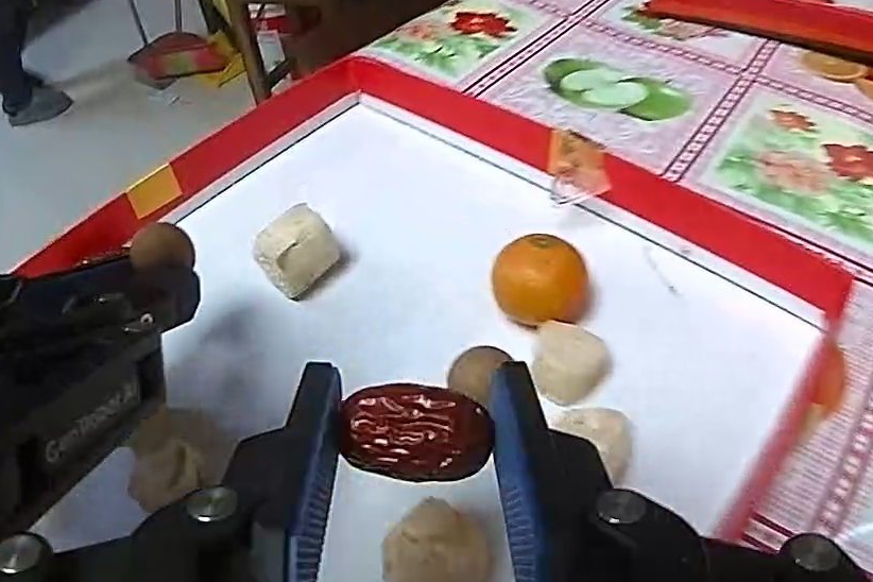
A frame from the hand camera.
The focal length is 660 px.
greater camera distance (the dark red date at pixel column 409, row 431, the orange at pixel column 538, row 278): the orange
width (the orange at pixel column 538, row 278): 1.3 in
